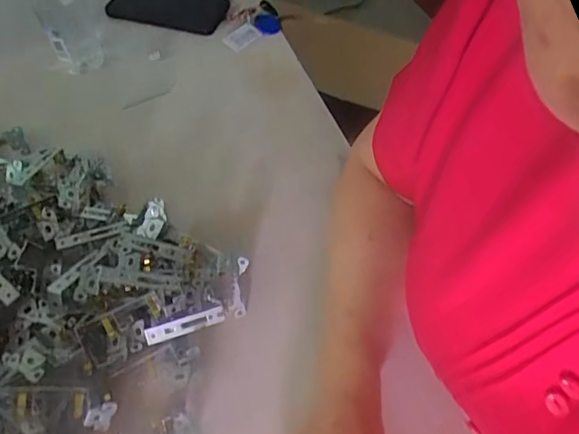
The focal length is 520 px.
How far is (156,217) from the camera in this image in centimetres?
47.4

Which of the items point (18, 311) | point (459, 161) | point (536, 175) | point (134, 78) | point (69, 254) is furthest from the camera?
point (134, 78)

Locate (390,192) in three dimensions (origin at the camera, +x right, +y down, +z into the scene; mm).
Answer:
(88, -21, 448)

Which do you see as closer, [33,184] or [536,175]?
[536,175]

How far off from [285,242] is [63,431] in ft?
0.837

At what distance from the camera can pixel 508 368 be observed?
27.4 cm

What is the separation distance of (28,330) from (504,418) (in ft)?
1.234

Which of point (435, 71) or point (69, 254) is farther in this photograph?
point (69, 254)

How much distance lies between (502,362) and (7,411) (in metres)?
0.335

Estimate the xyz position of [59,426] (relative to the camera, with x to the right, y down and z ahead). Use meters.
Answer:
(-0.182, 0.166, 0.405)

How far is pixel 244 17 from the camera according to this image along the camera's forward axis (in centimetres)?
70.6

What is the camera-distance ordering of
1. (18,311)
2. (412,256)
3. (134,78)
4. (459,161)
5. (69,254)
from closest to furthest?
(459,161) → (412,256) → (18,311) → (69,254) → (134,78)

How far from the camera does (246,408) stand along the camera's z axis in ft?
1.385

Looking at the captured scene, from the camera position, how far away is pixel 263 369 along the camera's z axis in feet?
1.477

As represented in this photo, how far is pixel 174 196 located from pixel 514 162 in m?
0.419

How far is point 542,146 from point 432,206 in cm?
8.4

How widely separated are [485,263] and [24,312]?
38.2 centimetres

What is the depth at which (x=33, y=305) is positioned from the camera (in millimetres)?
450

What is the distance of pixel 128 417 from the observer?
0.417m

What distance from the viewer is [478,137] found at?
0.282 meters

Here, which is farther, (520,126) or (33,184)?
(33,184)

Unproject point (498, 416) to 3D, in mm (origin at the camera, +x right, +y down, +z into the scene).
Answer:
(117, 112, 289)

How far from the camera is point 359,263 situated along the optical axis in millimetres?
427
